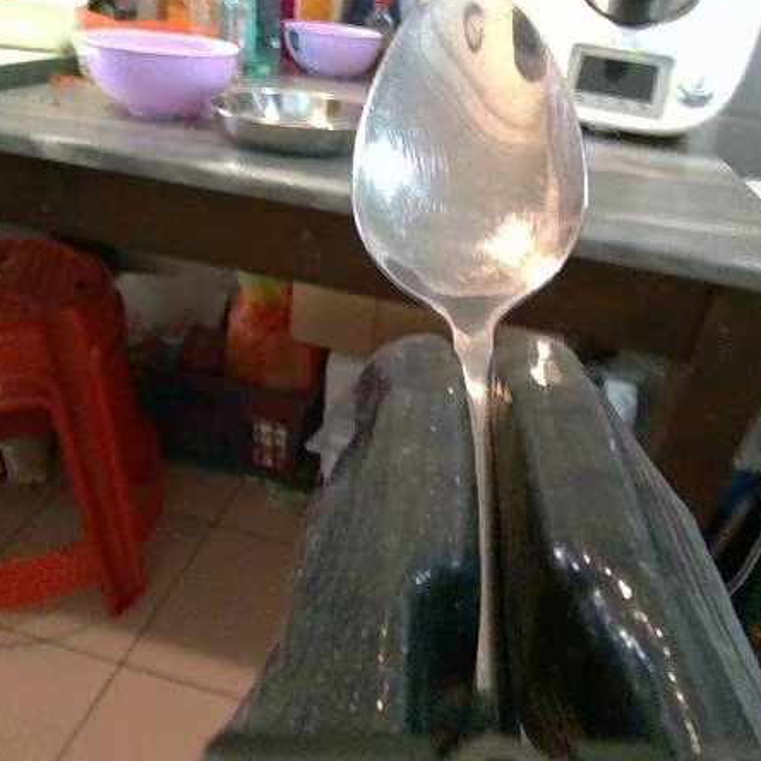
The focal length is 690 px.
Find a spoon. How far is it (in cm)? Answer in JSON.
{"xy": [468, 161], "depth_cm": 11.6}
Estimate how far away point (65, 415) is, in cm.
86.5
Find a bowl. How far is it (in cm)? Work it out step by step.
Pixel: (146, 84)
Edge pixels: (89, 73), (233, 73)
Apparent size = 233 - 89 = 144 px
Real size ~ 12.4 cm
Distance = focal length * real size / apparent size = 690 * 12.4 / 144 = 59.4 cm
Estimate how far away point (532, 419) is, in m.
0.072
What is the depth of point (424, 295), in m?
0.114
